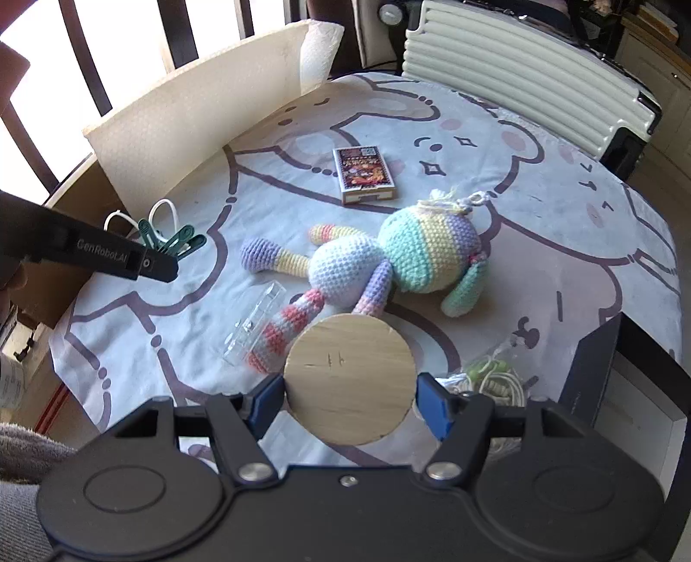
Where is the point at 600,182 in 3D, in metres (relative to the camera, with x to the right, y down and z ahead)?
(0.419, -0.186, 0.377)

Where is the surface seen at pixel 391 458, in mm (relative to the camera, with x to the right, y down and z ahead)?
(33, 125, 220)

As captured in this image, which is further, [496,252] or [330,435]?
[496,252]

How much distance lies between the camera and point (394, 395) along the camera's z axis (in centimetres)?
11.4

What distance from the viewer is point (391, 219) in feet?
0.779

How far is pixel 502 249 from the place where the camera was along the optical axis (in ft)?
0.992

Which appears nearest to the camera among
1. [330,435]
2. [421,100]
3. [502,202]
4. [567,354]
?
[330,435]

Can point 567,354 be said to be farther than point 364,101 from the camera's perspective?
No

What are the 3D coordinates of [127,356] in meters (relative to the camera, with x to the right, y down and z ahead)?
(-0.228, 0.064, 0.265)

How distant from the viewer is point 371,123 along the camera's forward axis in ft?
1.395

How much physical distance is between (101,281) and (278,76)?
412 mm

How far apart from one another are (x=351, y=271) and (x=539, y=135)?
0.465 metres

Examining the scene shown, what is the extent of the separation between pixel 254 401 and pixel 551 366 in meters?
0.254

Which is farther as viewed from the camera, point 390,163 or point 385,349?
point 390,163

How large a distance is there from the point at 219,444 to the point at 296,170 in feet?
1.214

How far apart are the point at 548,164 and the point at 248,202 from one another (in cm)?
43.7

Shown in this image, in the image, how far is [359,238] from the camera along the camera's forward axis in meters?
0.232

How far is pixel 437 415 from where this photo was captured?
9.4 centimetres

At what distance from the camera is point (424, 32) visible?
0.433m

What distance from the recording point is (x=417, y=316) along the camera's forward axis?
0.858 feet

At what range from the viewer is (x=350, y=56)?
568 mm

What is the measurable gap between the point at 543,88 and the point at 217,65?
52.0cm

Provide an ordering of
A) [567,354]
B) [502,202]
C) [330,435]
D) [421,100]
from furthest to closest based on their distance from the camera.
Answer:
[421,100]
[502,202]
[567,354]
[330,435]
